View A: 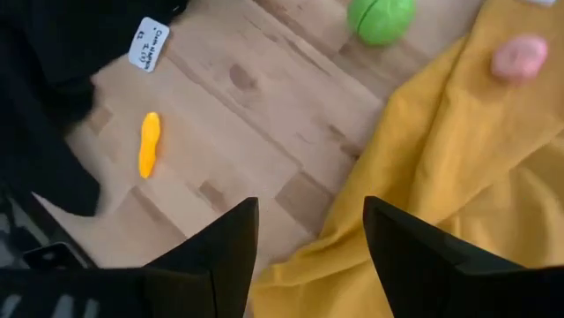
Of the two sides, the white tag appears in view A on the left.
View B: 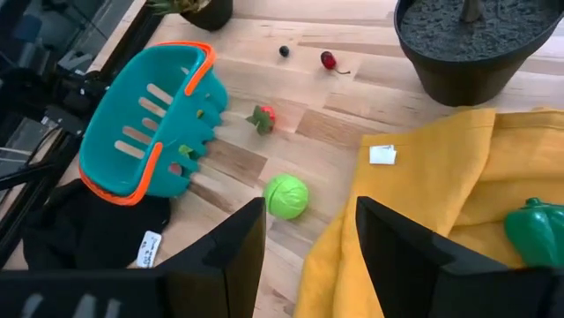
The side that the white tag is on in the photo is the right.
